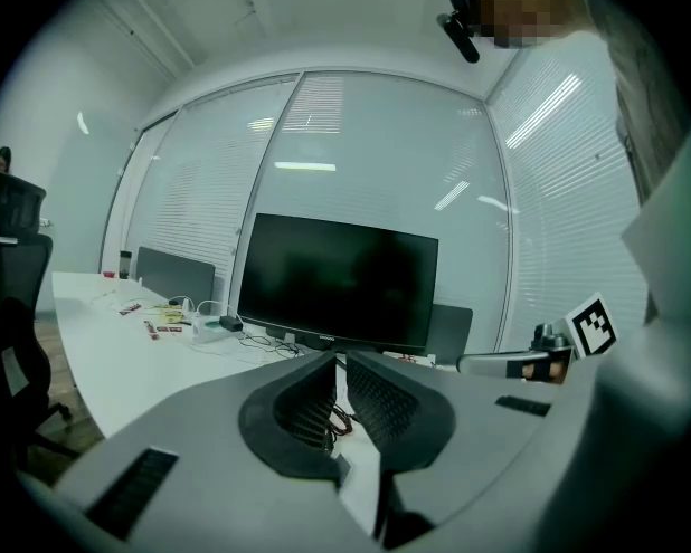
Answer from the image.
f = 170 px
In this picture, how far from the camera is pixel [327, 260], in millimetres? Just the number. 504
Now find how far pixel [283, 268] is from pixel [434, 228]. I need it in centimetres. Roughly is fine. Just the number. 61
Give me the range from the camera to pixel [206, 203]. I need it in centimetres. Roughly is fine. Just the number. 69
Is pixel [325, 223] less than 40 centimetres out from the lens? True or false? false
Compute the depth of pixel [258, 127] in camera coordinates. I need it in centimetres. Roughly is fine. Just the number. 70
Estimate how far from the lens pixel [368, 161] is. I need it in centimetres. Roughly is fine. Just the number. 67
